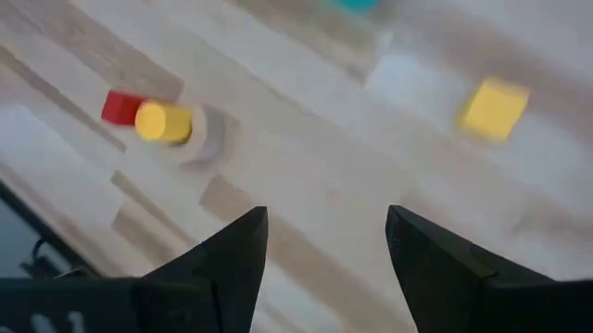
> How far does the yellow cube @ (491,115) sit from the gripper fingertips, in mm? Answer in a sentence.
The yellow cube @ (491,115) is located 162 mm from the end effector's fingertips.
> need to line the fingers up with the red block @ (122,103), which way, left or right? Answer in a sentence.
Relative to my fingers, the red block @ (122,103) is on my left.
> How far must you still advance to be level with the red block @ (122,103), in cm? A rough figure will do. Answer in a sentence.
The along-axis distance from the fingertips to the red block @ (122,103) works out to 14 cm.
